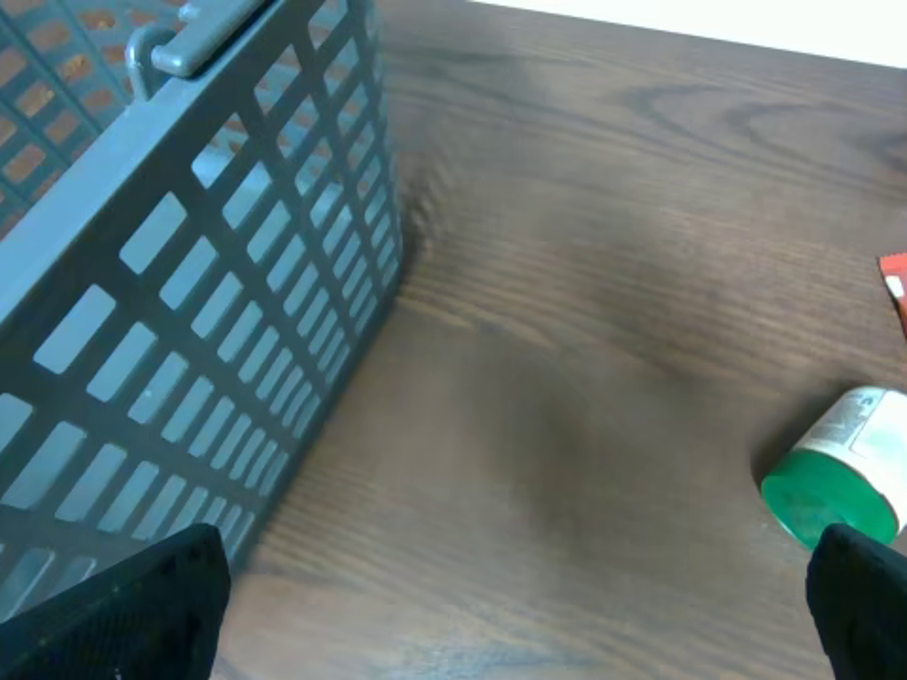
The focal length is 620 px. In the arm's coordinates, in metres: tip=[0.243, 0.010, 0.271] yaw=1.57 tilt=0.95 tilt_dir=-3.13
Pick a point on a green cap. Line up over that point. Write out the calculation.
Green cap: at (817, 492)
Where the gripper would land: (516, 637)
Offset right in the picture ≈ 0.155 m
Offset up in the picture ≈ 0.065 m
Picture right, in the arm's axes = (cos(yaw), sin(yaw)) = (cos(1.57), sin(1.57)) = (0.001, 1.000)
Picture up, in the arm's axes = (-sin(yaw), cos(yaw)) = (-1.000, 0.001)
Move = offset right × picture right + offset up × picture up = 0.155 × (0.001, 1.000) + 0.065 × (-1.000, 0.001) = (-0.065, 0.155) m
Target = tip + move = (0.243, 0.010) + (-0.065, 0.155) = (0.178, 0.165) m
Distance to move = √((-0.065)² + 0.155²) = 0.168 m
Lined up already (within 0.02 m)? 0.168 ≥ 0.02, so no
